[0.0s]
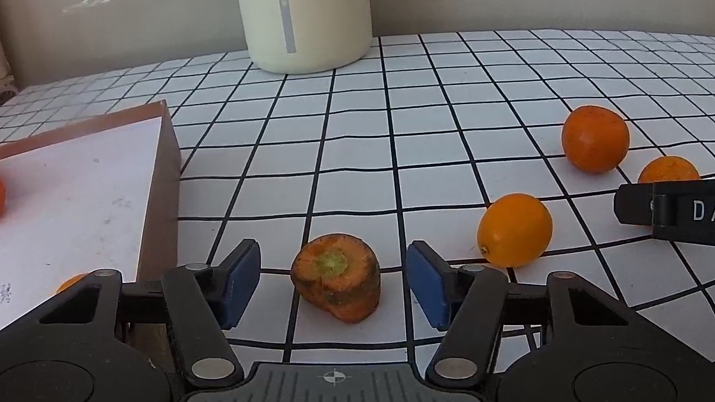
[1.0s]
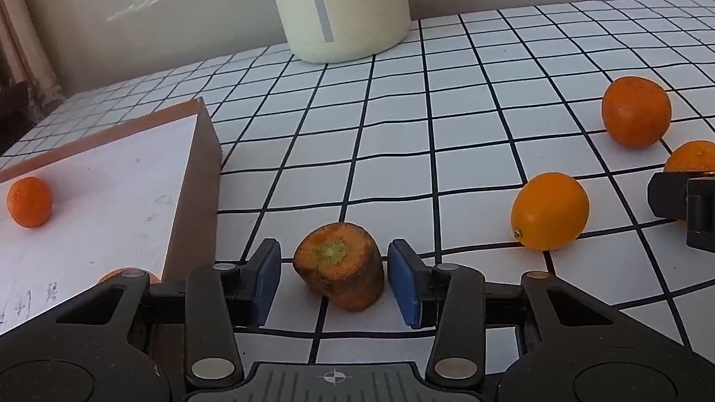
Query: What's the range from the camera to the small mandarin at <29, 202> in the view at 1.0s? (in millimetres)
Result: roughly 247mm
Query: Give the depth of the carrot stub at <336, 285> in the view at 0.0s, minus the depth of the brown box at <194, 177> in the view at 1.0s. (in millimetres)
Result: -60mm
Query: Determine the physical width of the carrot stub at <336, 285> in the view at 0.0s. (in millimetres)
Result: roughly 36mm
